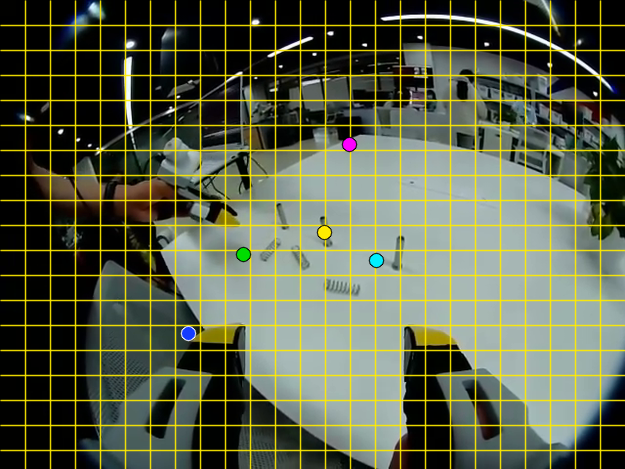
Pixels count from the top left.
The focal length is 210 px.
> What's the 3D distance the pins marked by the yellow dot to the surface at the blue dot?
11.4 in.
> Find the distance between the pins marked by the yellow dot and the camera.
14.1 in.
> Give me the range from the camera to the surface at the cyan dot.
13.0 in.
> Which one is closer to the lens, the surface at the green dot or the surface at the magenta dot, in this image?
The surface at the green dot.
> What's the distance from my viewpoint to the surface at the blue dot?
10.1 in.
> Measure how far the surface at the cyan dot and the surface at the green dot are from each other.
10.1 in.
